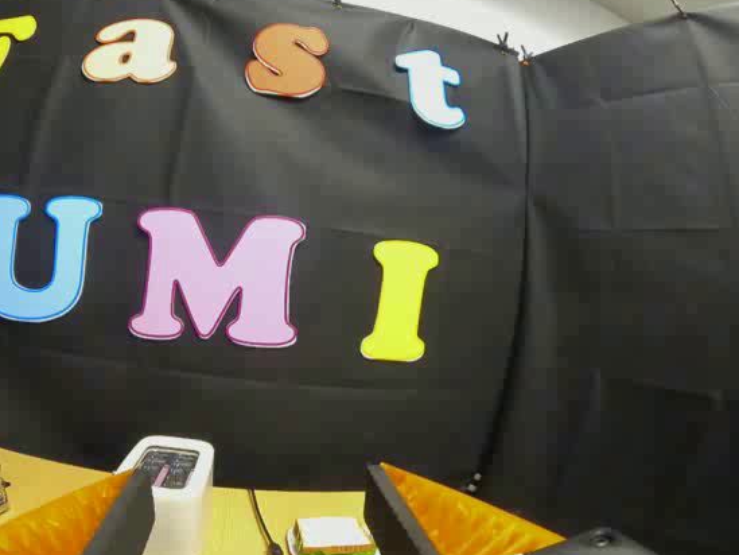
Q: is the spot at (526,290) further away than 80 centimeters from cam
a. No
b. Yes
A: b. Yes
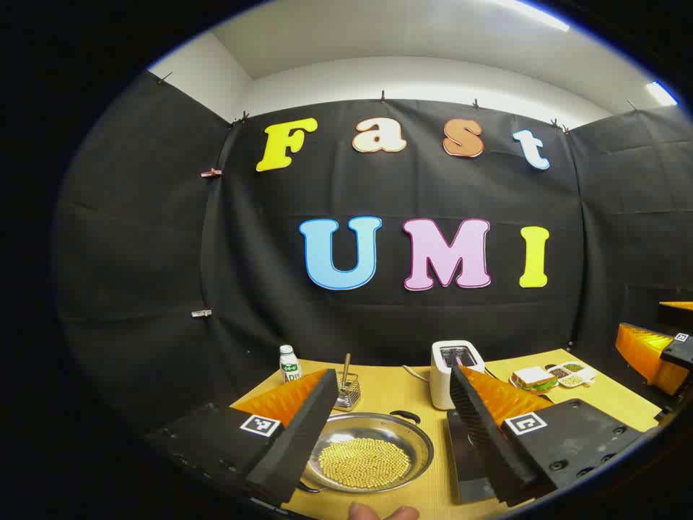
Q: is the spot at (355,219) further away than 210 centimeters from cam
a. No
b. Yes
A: a. No
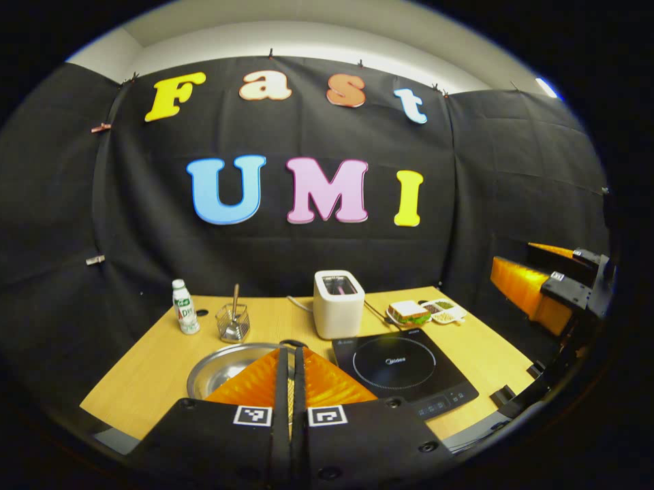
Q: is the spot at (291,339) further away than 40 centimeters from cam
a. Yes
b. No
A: a. Yes
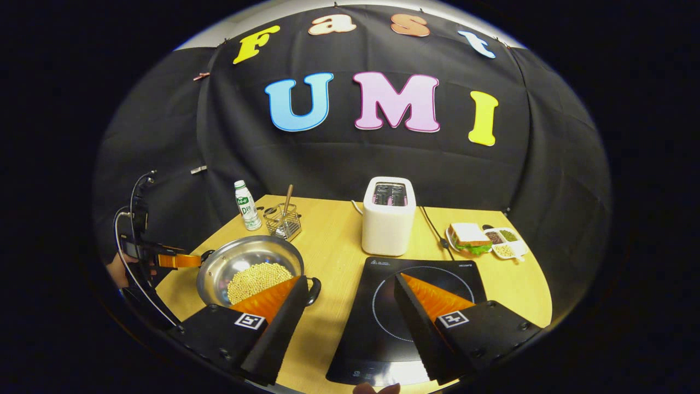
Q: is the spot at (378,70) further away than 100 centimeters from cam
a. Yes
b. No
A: b. No
